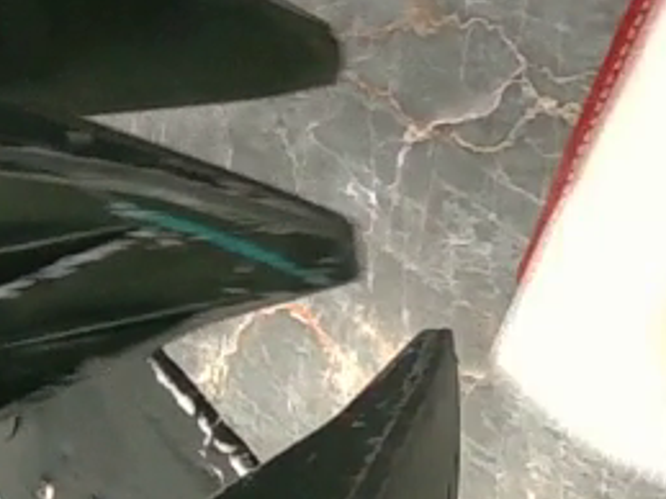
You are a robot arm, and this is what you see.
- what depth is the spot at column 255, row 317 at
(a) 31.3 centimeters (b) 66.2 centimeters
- a
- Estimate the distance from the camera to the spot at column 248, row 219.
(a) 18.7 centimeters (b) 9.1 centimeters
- a
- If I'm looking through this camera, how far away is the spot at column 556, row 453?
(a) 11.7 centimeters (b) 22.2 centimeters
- b
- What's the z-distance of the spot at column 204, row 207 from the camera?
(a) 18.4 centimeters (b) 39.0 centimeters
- a
